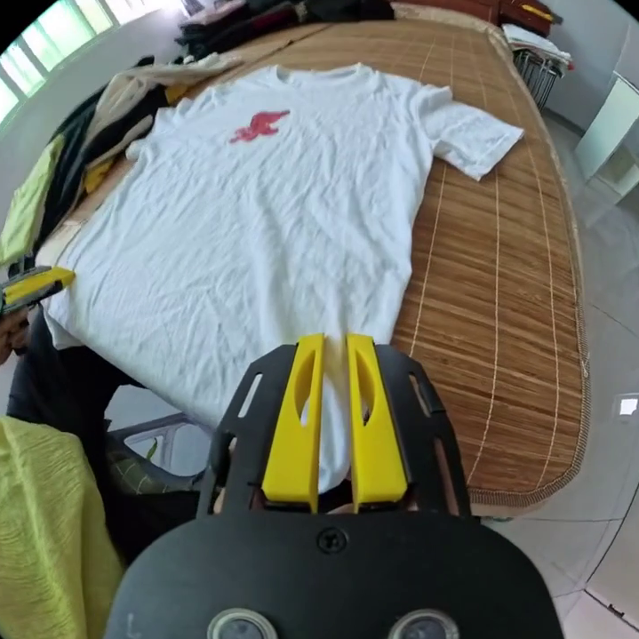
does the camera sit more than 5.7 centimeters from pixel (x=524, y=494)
yes
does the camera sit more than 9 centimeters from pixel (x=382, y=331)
yes
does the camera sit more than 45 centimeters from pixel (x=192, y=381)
no
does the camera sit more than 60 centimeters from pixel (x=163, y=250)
no
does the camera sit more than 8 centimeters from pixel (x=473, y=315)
yes
